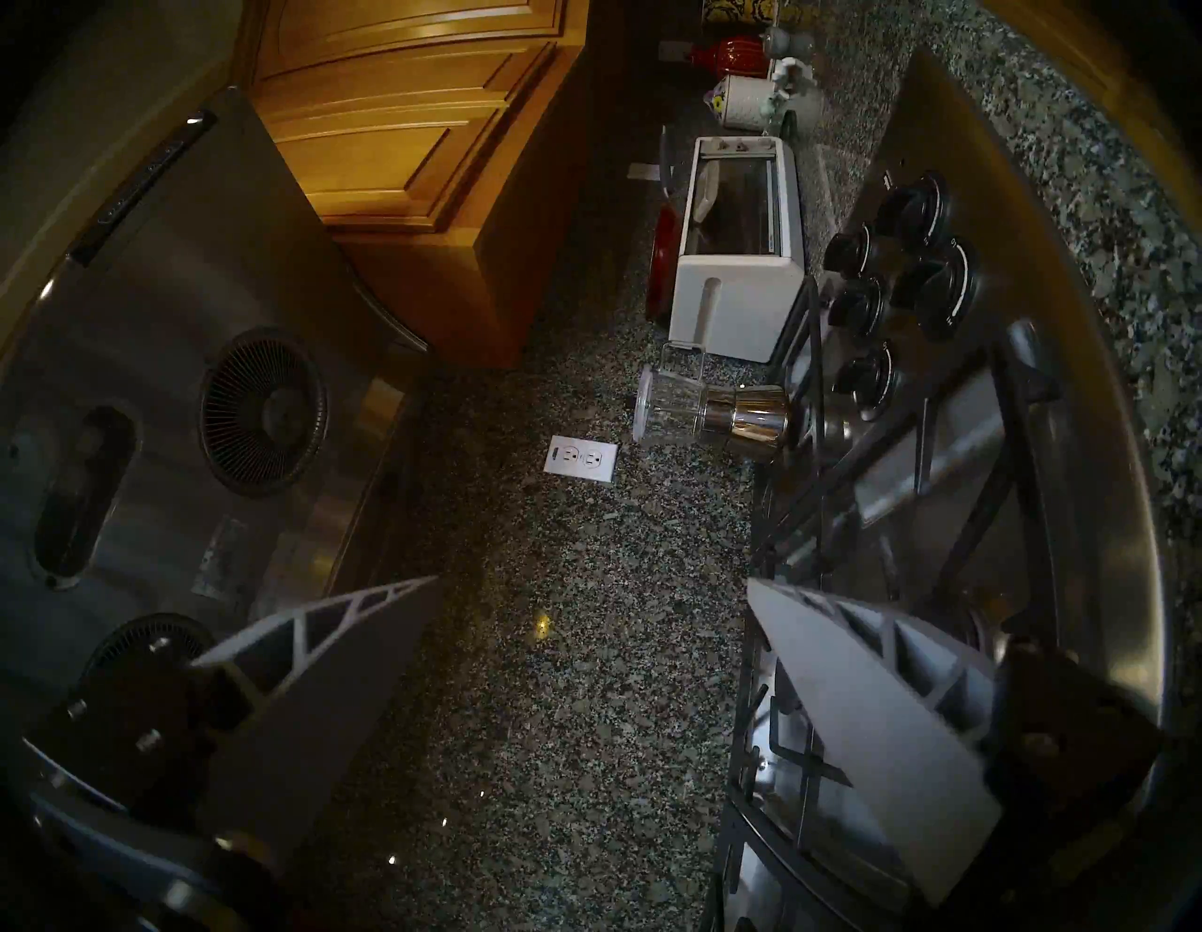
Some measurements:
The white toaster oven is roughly 183 mm across.
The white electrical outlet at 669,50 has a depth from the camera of 1315 mm.
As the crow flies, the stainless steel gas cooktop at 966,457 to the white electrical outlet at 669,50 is 1756 mm.
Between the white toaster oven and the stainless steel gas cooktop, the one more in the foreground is the stainless steel gas cooktop.
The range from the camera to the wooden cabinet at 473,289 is 667 mm.
